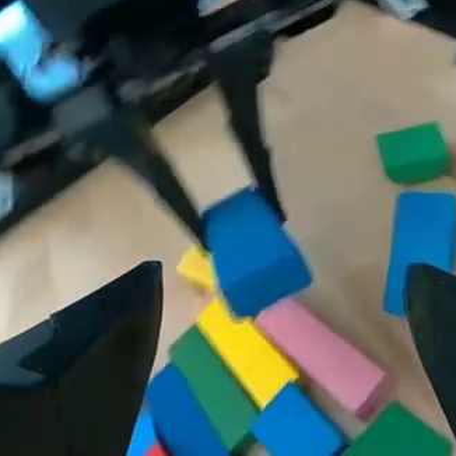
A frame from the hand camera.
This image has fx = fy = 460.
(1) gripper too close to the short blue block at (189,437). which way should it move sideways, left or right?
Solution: right
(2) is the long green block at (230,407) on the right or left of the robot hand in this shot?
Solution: left
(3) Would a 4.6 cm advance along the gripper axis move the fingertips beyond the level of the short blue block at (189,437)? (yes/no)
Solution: No.
